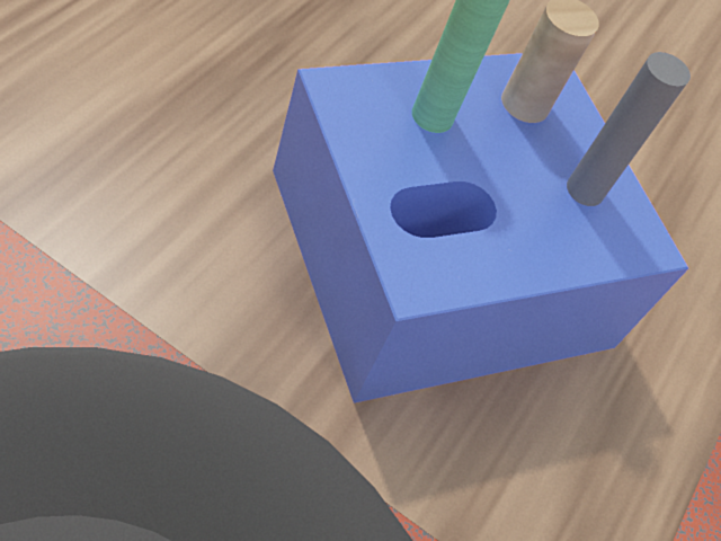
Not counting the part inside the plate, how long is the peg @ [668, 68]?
2 inches
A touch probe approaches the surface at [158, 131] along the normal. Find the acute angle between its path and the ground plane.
90 deg
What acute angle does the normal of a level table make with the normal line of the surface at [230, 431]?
13 deg
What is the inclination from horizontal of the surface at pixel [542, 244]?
0 deg
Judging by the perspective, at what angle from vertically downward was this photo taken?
36 deg
